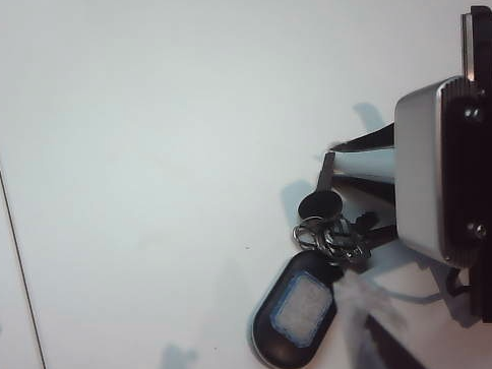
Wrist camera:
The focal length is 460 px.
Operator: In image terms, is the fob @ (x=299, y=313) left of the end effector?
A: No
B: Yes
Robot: A
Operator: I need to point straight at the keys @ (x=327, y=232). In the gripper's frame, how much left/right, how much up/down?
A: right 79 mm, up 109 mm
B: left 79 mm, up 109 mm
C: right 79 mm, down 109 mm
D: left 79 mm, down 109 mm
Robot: C
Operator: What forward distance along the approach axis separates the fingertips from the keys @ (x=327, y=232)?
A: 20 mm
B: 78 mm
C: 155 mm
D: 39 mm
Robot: C
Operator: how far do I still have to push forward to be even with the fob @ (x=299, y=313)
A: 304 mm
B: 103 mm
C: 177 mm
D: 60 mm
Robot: B
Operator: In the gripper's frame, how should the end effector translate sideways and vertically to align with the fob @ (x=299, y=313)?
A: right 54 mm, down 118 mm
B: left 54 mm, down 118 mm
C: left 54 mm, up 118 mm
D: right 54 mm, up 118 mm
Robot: A
